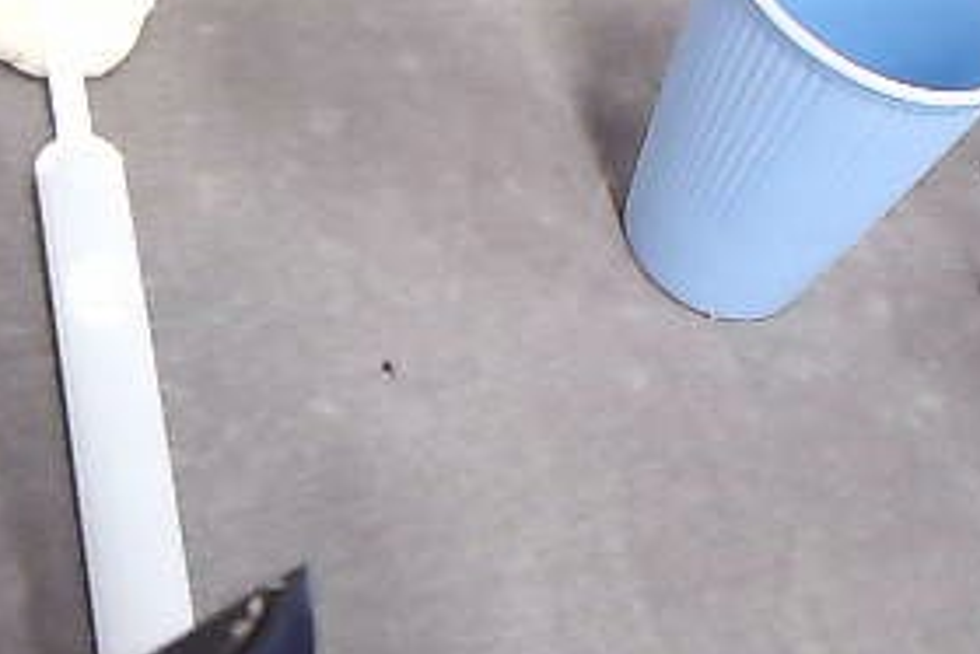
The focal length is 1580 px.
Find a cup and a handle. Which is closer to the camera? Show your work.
Cup: at (866, 22), depth ≈ 43.1 cm
Handle: at (117, 431), depth ≈ 32.8 cm
Compare the depths: 32.8 < 43.1
Closer to the camera: handle
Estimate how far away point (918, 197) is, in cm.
50.3
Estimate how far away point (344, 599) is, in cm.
34.7
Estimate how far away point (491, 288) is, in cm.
41.4
